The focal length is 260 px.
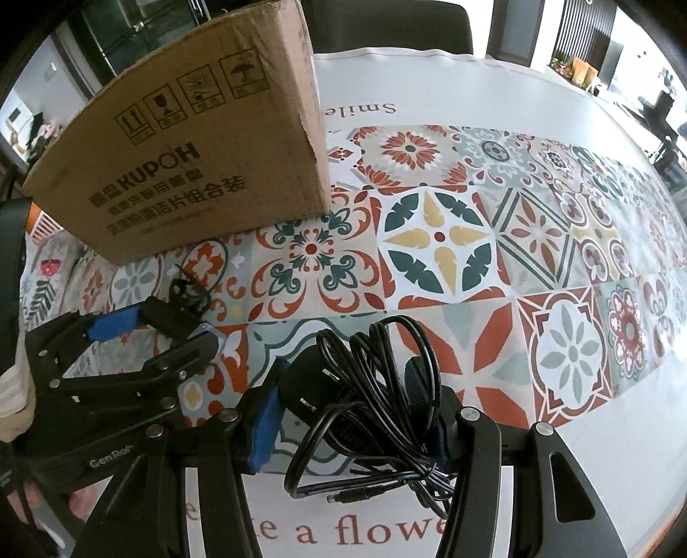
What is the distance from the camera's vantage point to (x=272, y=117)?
101mm

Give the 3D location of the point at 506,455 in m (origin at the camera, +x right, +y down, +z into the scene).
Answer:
(0.049, 0.050, 0.060)

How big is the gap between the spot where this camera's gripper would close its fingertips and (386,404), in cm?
4.1

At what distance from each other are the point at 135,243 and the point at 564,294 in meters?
0.352

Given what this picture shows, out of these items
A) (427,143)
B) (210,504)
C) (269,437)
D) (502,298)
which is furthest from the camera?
(427,143)

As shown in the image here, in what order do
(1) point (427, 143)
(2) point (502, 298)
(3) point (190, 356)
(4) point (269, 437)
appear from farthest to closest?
(1) point (427, 143) → (2) point (502, 298) → (3) point (190, 356) → (4) point (269, 437)

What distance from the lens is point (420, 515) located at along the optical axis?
116 millimetres

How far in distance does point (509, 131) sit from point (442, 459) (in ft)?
1.055

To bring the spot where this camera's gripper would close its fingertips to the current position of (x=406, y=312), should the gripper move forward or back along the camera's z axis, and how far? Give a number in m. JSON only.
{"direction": "forward", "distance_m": 0.032}

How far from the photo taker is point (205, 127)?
9.6 cm

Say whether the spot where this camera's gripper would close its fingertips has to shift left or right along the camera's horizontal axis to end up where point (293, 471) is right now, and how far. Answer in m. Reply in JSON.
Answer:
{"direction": "left", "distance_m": 0.020}

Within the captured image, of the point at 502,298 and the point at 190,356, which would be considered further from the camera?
the point at 502,298

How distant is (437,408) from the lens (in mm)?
79

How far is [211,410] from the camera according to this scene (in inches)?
5.89

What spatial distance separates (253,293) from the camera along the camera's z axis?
176 millimetres

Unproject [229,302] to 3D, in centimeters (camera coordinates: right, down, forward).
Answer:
(-8.3, 0.5, 17.5)

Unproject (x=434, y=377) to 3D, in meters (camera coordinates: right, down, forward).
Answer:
(0.031, 0.029, 0.088)

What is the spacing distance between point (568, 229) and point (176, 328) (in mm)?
320

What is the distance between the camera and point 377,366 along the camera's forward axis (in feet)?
0.329

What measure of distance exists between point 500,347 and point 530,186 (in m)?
0.159

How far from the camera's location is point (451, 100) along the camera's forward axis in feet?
0.799

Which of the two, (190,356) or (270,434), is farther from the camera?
(190,356)

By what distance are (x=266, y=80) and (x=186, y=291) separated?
155 mm

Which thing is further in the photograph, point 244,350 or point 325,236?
point 325,236

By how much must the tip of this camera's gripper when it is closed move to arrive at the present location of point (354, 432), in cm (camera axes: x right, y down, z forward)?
(0.2, 1.6, -3.7)

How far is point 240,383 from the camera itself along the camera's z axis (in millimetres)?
155

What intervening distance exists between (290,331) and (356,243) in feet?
0.242
